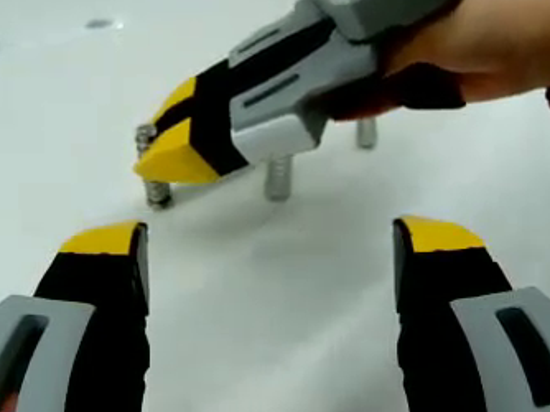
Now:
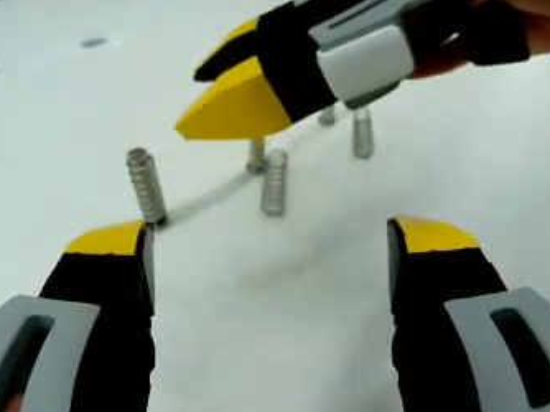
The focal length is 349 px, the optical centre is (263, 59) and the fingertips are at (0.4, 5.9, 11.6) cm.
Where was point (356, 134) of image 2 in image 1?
[360, 124]
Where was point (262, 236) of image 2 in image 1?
[264, 219]
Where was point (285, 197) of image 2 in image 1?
[288, 182]
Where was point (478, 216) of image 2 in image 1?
[478, 212]
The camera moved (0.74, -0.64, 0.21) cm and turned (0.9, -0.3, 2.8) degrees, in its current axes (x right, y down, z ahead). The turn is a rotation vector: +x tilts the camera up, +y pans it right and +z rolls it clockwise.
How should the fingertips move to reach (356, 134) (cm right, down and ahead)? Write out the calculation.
Same point in image 1: (360, 124)
Lens distortion: small
Corrected for the turn = (360, 124) rotated by (-0.9, 0.3, -2.8) degrees = (365, 125)
Shift in x = 365 - 356 = 9 px, too small to triangulate
Depth ≈ 27.3 cm
Right of the camera ≈ 7.6 cm
Down from the camera ≈ 6.1 cm
From the fingertips = (right, down, depth) - fingertips = (7.6, 6.1, 27.3) - (0.4, 5.9, 11.6) = (7.2, 0.2, 15.7) cm
Between the fingers? no
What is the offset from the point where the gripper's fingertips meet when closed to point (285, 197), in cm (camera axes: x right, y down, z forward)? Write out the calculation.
Same point in image 1: (288, 182)
Lens distortion: small
Corrected for the turn = (288, 182) rotated by (-0.9, 0.3, -2.8) degrees = (296, 187)
Shift in x = 296 - 285 = 11 px
Pixels from centre = 296 - 263 = 33 px
Depth = (focal length * move right - pixels from centre * move ahead) / shift = (349 * 0.74 - 33 * 0.21) / 11 = (258.26 - 6.93) / 11 = 251.33 / 11 = 22.8 cm
Right of the camera ≈ 1.5 cm
Down from the camera ≈ 9.6 cm
From the fingertips = (right, down, depth) - fingertips = (1.5, 9.6, 22.8) - (0.4, 5.9, 11.6) = (1.1, 3.7, 11.2) cm
Between the fingers? no
